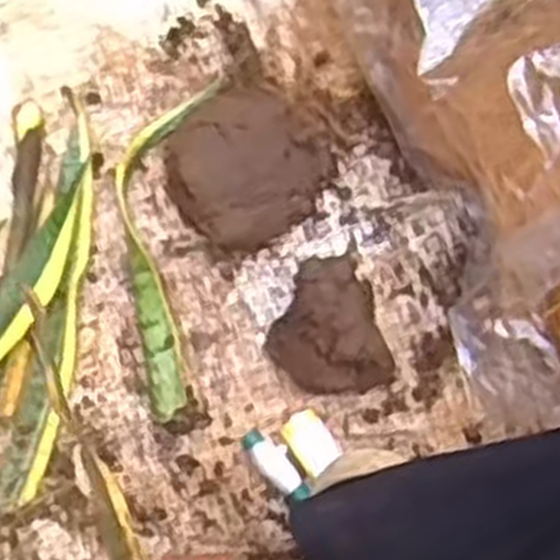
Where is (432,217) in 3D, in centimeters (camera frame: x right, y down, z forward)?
(10.6, -4.3, 77.8)

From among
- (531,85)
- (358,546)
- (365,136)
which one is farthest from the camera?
(365,136)

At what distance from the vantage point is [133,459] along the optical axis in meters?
0.704

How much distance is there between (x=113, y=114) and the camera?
794 millimetres

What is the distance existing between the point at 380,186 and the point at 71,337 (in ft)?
0.785

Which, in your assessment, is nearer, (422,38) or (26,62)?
(422,38)

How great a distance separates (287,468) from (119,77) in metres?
0.310

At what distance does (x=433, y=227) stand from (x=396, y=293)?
5.6cm

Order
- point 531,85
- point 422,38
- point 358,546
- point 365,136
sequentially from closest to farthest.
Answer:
point 358,546 → point 531,85 → point 422,38 → point 365,136

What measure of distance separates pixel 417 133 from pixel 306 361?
174mm

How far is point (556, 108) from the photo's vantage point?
65.6cm

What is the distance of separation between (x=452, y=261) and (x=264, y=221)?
132 millimetres

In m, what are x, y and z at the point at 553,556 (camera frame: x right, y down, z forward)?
(0.131, 0.133, 0.531)

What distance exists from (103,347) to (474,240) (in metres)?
0.263

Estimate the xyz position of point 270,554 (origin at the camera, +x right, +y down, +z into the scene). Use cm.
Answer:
(-0.6, 17.2, 68.8)

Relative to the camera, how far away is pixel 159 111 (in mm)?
796

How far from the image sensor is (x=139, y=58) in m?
0.811

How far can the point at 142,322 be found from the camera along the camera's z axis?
28.81 inches

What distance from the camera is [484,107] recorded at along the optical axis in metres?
0.716

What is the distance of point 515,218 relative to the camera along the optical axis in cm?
70.4

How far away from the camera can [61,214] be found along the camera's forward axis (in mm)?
756

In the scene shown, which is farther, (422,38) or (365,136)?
(365,136)

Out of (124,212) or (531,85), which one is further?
(124,212)
